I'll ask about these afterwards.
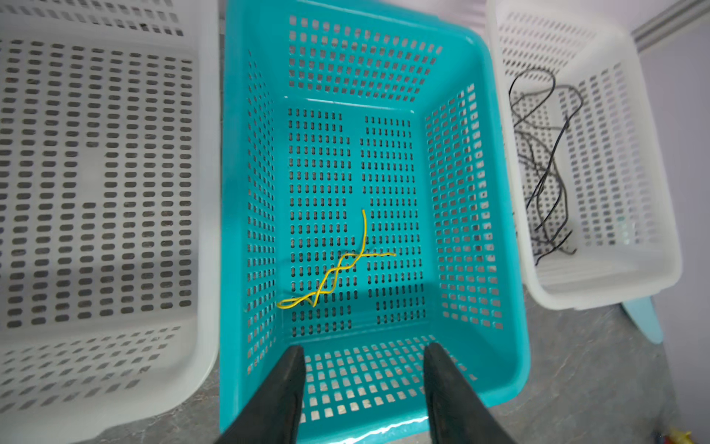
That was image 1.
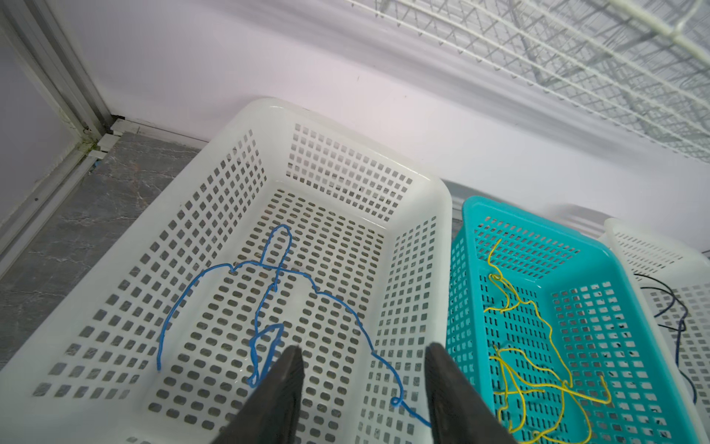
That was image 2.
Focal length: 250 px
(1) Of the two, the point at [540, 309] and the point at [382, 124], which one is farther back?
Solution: The point at [540, 309] sits farther back.
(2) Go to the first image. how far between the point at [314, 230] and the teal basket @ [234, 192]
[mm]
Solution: It comes to 123 millimetres.
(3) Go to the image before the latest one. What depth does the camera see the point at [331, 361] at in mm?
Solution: Depth: 250 millimetres.
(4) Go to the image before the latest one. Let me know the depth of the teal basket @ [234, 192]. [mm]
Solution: 184 millimetres.
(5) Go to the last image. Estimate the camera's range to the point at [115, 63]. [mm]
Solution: 299 millimetres or so.
